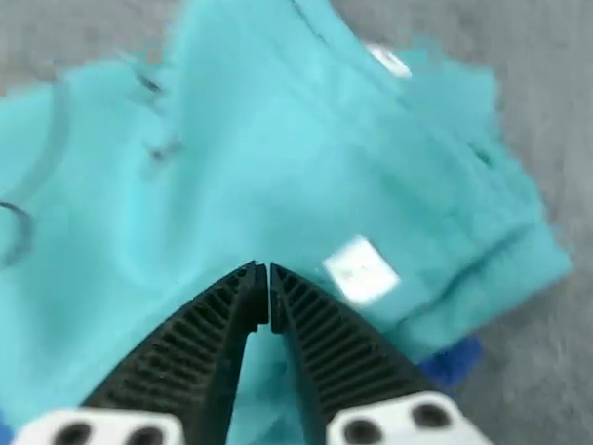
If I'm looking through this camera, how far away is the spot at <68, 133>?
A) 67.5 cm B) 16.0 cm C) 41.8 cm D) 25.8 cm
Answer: B
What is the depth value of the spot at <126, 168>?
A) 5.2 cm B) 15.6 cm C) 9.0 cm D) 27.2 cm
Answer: B
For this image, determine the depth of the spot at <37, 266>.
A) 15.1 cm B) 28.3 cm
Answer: A
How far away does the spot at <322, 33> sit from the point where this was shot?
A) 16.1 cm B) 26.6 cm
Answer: A
